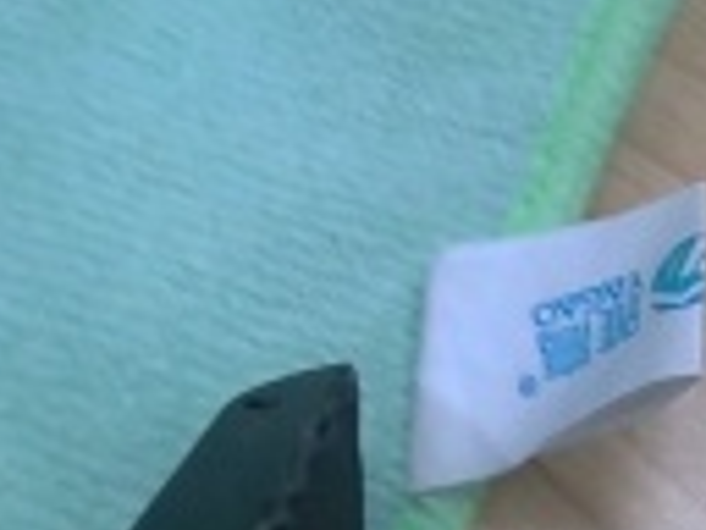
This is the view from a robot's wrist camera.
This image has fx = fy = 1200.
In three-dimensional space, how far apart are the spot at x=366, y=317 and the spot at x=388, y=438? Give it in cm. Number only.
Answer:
1.2
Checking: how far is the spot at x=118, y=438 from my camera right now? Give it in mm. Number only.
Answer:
104
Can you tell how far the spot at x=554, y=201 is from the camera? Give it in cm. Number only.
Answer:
11.4
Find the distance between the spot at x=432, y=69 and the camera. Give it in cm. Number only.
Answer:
13.1
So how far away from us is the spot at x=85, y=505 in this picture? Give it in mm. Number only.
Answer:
102
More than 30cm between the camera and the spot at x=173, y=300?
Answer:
No.
